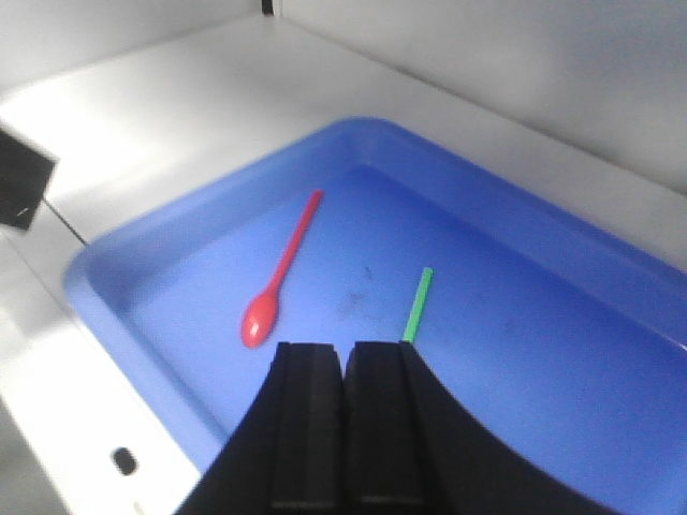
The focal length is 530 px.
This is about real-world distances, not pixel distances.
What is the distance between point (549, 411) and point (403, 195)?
0.604 ft

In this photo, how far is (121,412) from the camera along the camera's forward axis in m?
0.267

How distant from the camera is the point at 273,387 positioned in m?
0.097

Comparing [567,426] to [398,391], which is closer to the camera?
[398,391]

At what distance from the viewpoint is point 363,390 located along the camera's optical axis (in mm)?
98

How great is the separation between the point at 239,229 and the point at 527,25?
0.976ft

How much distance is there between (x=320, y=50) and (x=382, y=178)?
9.85 inches

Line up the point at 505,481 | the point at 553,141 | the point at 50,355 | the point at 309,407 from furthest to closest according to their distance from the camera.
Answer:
the point at 553,141
the point at 50,355
the point at 309,407
the point at 505,481

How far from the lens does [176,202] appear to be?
33.9 centimetres

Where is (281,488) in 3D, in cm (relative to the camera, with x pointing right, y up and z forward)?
(-0.8, -3.4, 7.3)

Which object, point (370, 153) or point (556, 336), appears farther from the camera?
point (370, 153)

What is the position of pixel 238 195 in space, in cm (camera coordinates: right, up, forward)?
(-6.9, 3.1, 35.7)

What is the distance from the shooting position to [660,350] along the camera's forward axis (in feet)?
0.989

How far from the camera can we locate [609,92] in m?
0.428

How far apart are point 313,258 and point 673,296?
0.211m

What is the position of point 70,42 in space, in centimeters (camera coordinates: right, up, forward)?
(-26.9, 19.8, 52.9)

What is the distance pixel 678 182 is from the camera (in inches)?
16.64

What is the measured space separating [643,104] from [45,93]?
0.520 metres

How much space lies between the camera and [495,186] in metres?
0.360

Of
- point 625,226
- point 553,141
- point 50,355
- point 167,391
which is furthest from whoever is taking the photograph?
point 553,141

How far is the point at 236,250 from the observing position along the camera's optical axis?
349mm

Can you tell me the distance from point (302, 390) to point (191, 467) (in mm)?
180

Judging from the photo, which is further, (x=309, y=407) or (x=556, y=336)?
(x=556, y=336)
